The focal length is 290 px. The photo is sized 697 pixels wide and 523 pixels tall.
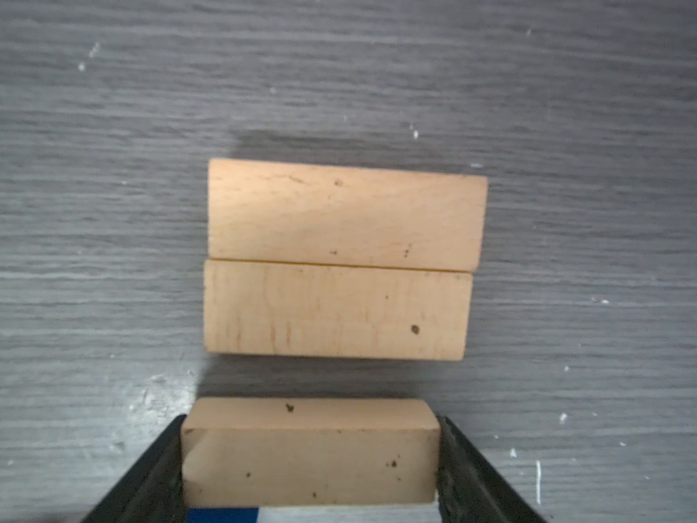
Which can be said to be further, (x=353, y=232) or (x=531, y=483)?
(x=531, y=483)

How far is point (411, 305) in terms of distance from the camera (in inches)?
3.18

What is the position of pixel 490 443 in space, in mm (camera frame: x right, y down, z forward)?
(49, 60, 107)

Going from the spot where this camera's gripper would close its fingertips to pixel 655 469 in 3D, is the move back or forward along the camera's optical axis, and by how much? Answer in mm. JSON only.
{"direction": "forward", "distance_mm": 21}

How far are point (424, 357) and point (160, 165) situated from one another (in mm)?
93

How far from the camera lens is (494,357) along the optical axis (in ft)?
0.336

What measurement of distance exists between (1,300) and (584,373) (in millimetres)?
192

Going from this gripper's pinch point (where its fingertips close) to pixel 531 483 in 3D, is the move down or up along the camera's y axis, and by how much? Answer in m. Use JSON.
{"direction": "down", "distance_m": 0.025}

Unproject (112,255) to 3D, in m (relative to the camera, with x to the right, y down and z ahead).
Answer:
(-0.073, -0.002, 0.085)

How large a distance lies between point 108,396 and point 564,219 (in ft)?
0.515

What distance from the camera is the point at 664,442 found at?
11.4 cm

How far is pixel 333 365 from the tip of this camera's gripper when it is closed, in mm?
19

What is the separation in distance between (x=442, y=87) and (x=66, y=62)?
0.353 feet

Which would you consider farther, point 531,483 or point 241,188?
point 531,483

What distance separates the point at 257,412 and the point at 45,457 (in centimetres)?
7.9

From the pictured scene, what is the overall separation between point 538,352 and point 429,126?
0.259 ft

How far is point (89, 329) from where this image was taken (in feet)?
0.286

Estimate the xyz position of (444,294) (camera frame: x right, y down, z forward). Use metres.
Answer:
(0.025, 0.008, 0.081)

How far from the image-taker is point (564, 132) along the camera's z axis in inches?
3.72

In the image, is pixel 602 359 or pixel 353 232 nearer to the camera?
pixel 353 232

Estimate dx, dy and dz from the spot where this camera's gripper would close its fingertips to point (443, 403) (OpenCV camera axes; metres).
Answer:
(0.040, -0.005, 0.009)

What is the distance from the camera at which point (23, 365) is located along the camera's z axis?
8.7cm

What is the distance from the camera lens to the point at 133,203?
84mm

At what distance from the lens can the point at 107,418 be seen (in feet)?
0.301

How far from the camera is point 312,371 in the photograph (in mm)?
96
